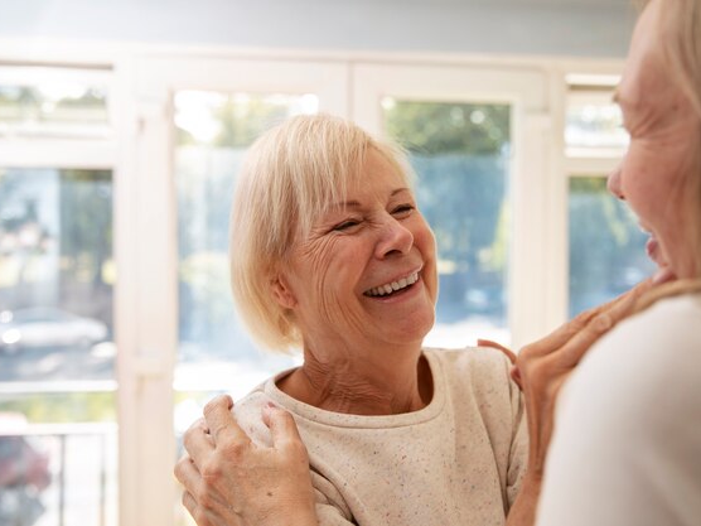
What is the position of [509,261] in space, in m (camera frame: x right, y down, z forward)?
(0.83, -0.01, 3.69)

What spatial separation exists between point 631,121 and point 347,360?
72cm

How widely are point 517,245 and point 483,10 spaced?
1.19m

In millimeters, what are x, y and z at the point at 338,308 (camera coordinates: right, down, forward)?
(-21, 79, 1240)

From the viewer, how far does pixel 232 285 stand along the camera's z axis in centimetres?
139

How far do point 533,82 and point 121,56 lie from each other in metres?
2.02

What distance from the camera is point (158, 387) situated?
340 cm

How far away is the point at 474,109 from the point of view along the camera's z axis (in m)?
3.63

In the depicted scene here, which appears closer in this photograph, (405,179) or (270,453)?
(270,453)

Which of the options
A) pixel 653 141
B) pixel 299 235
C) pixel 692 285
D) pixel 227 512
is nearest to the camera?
pixel 692 285

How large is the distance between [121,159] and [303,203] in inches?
94.0

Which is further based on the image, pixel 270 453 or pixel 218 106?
pixel 218 106

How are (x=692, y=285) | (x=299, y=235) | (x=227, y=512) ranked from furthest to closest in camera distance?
(x=299, y=235)
(x=227, y=512)
(x=692, y=285)

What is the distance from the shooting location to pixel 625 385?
49cm

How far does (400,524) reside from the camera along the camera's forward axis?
3.59 ft

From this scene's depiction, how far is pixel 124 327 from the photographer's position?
11.2 feet

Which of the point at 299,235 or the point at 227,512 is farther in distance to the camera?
the point at 299,235

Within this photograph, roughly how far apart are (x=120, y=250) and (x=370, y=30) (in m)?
1.60

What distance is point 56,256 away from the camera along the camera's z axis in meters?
3.49

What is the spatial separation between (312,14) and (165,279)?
1.45m

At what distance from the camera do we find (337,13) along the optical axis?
136 inches

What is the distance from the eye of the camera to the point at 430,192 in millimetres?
3606

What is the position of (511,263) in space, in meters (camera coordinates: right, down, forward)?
(0.83, 0.00, 3.68)
